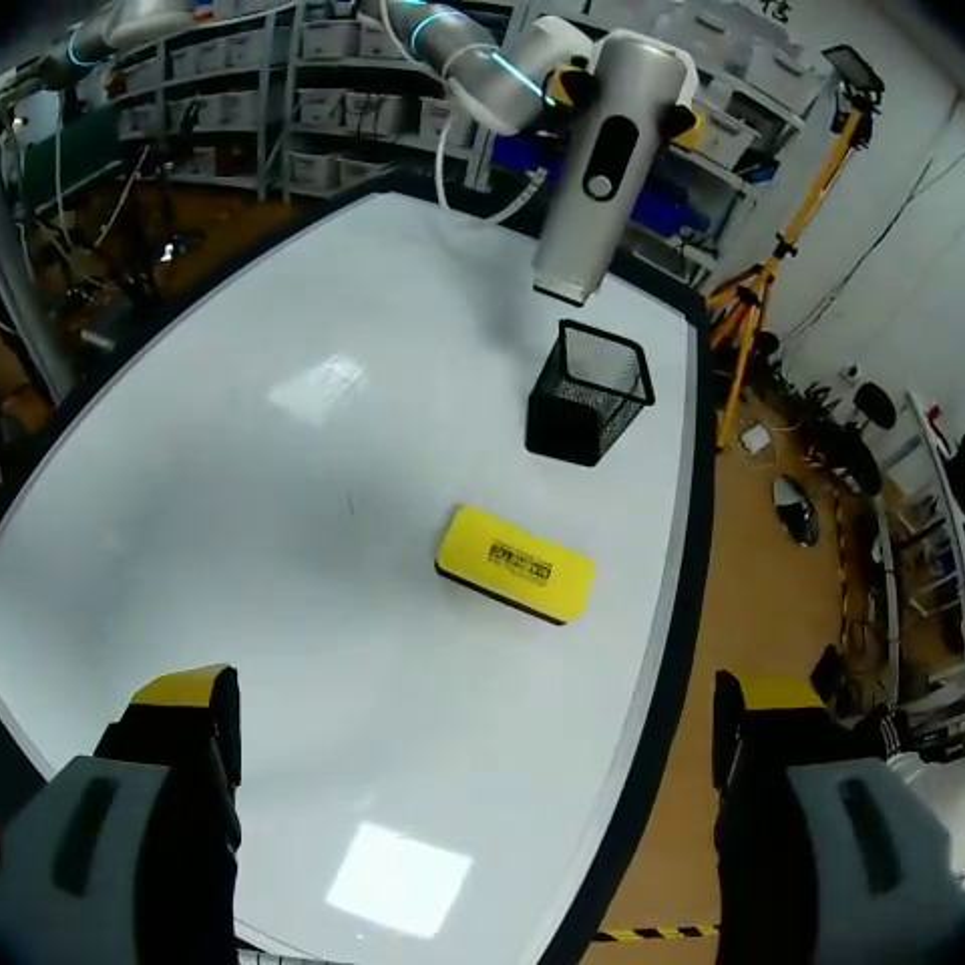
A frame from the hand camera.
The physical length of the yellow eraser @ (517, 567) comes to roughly 0.111 m.
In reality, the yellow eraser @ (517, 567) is 0.051 m wide.
